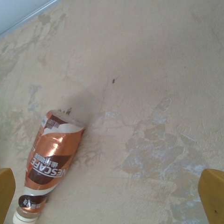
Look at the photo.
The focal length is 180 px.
Q: How long is a straight line from the fingertips to the brown coffee bottle at <52, 158>? Answer in cm. Return JSON.
A: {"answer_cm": 15.5}
